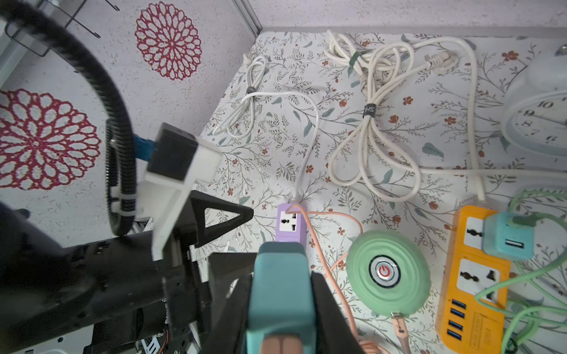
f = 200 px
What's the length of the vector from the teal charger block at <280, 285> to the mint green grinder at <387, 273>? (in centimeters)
17.5 centimeters
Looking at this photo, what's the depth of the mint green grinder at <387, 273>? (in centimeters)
20.4 centimeters
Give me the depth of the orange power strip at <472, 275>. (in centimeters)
23.4 centimeters
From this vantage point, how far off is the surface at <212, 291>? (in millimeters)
160 millimeters
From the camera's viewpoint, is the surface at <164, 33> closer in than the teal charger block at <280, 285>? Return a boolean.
False
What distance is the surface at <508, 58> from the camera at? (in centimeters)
31.2 centimeters
